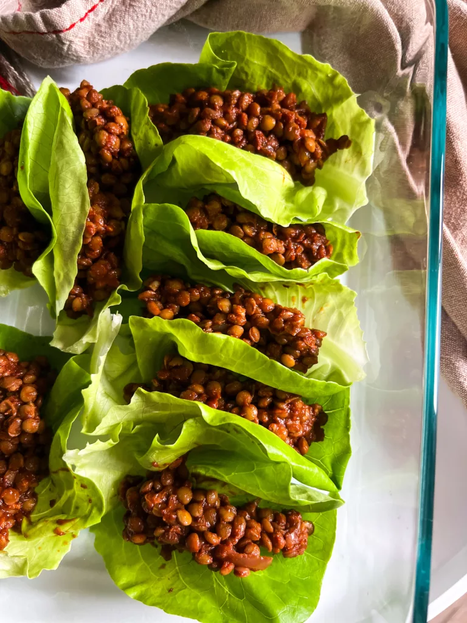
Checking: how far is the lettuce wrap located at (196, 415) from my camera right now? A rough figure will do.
roughly 339 millimetres
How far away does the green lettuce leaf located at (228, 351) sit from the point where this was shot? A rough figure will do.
roughly 336 millimetres
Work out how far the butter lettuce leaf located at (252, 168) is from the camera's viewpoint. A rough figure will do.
roughly 349 millimetres
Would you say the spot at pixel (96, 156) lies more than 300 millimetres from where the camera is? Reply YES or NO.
YES
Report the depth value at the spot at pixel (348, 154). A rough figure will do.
roughly 372 millimetres
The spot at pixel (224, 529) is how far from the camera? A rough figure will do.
roughly 340 millimetres
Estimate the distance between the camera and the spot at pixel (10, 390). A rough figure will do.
roughly 356 millimetres
